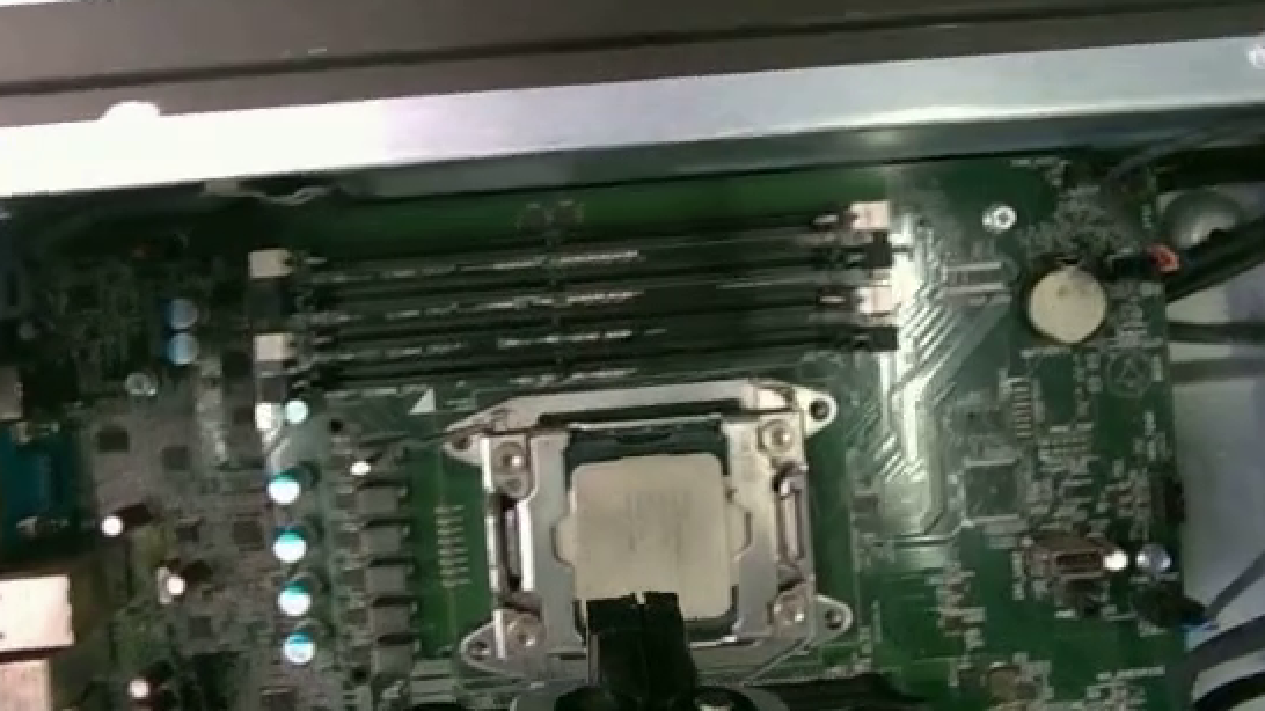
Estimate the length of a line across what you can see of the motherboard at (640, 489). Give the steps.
True size ≈ 30.3 cm
Endpoints: (1, 501), (1176, 480)
Size in the image = √((1176 − 1)² + (501 − 480)²) = 1175 px
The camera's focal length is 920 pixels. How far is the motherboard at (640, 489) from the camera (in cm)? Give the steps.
Depth = focal length × true size ÷ size in the image = 920 × 30.3 ÷ 1175 = 23.7 cm
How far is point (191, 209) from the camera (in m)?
0.231
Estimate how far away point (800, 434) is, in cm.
23.8
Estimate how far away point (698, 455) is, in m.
0.233
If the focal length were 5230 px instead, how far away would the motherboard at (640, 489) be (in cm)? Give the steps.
Depth = focal length × true size ÷ size in the image = 5230 × 30.3 ÷ 1175 = 134.9 cm
